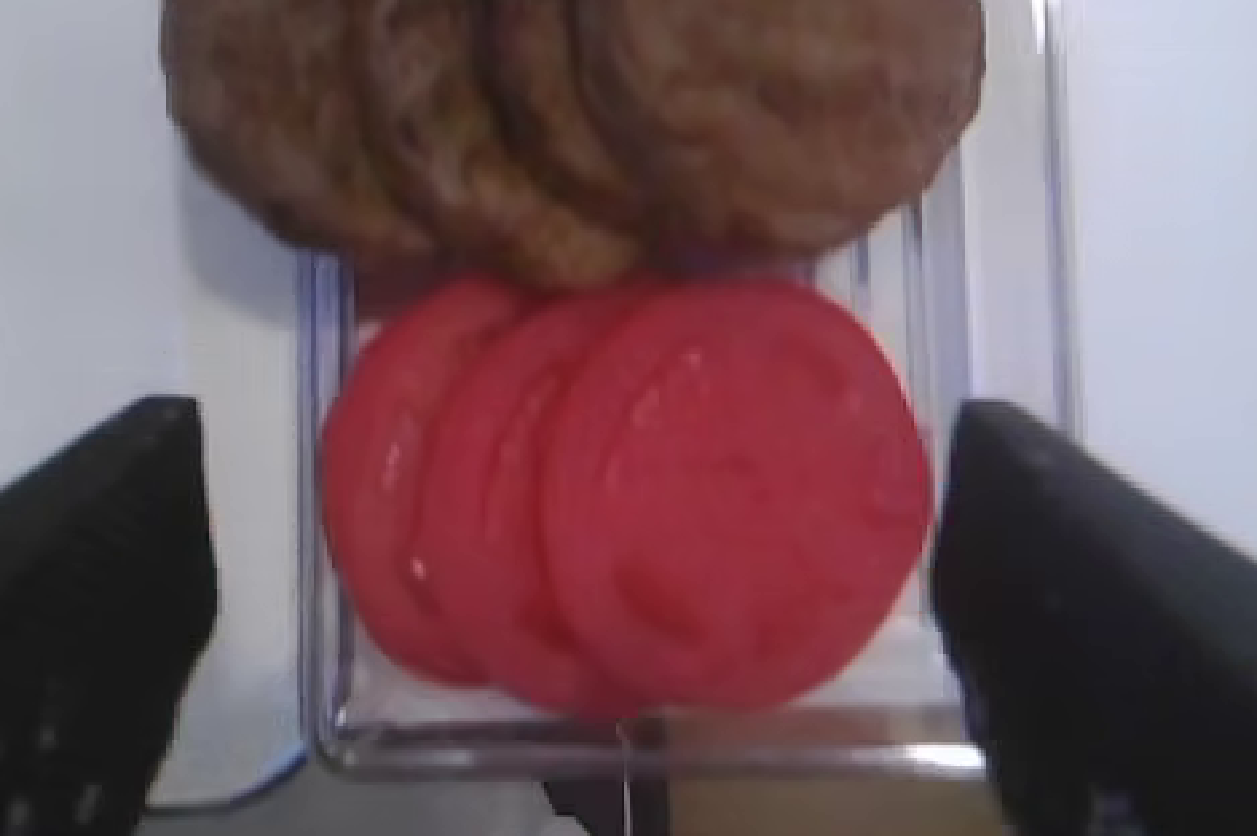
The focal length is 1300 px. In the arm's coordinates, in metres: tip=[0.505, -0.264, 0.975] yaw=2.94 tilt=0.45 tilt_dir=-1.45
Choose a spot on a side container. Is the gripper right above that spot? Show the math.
Side container: pixel (1003, 30)
Going straight down, the gripper lands at: (665, 397)
Offset right in the picture ≈ 0.066 m
Offset up in the picture ≈ 0.073 m
Picture right, in the arm's axes = (cos(yaw), sin(yaw)) = (cos(2.94), sin(2.94)) = (-0.980, 0.200)
Picture up, in the arm's axes = (-sin(yaw), cos(yaw)) = (-0.200, -0.980)
Move = offset right · picture right + offset up · picture up = 0.066 · (-0.980, 0.200) + 0.073 · (-0.200, -0.980) = (-0.079, -0.058) m
Goal = tip + move = (0.505, -0.264) + (-0.079, -0.058) = (0.426, -0.322) m
Distance to move = √((-0.079)² + (-0.058)²) = 0.098 m
Lined up (within 0.02 m)? 0.098 ≥ 0.02, so no
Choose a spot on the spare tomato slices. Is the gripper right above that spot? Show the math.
Spare tomato slices: pixel (641, 483)
Going straight down, the gripper lands at: (665, 397)
Offset right in the picture ≈ -0.004 m
Offset up in the picture ≈ -0.015 m
Picture right, in the arm's axes = (cos(yaw), sin(yaw)) = (cos(2.94), sin(2.94)) = (-0.980, 0.200)
Picture up, in the arm's axes = (-sin(yaw), cos(yaw)) = (-0.200, -0.980)
Move = offset right · picture right + offset up · picture up = -0.004 · (-0.980, 0.200) + (-0.015) · (-0.200, -0.980) = (0.007, 0.014) m
Goal = tip + move = (0.505, -0.264) + (0.007, 0.014) = (0.512, -0.250) m
Distance to move = √(0.007² + 0.014²) = 0.016 m
Lined up (within 0.02 m)? 0.016 < 0.02, so yes
